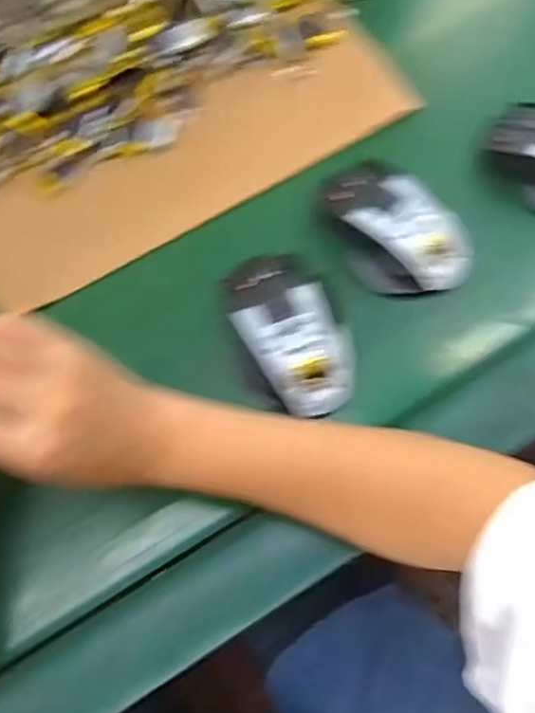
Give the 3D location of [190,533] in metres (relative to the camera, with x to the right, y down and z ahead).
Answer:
(-0.046, 0.106, 0.369)

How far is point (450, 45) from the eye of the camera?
2.236 feet

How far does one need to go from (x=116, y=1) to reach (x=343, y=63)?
0.647 feet

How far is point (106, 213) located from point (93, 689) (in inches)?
12.91

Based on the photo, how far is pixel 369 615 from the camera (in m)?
0.44

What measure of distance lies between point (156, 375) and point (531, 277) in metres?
0.32

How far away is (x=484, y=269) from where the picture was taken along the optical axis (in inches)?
20.35

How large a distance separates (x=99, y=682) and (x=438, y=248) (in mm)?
333

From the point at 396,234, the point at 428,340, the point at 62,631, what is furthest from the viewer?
the point at 428,340

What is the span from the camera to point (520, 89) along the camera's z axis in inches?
28.21

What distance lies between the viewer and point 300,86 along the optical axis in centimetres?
50.4

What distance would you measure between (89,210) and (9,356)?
232 mm

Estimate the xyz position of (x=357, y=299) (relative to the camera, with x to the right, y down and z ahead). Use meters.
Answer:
(0.065, -0.042, 0.436)

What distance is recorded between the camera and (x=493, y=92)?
0.72 meters

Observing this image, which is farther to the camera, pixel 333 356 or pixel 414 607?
pixel 414 607

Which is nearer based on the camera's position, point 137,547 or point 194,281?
point 137,547

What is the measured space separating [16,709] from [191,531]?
0.13 m

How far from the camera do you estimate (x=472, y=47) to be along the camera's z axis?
686 millimetres

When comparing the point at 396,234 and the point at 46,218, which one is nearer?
the point at 396,234

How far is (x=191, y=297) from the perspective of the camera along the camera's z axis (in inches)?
17.47

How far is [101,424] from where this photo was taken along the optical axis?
0.992 feet

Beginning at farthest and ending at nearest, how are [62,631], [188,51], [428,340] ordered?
[188,51] → [428,340] → [62,631]

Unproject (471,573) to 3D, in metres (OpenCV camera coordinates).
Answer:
(0.108, 0.114, 0.320)
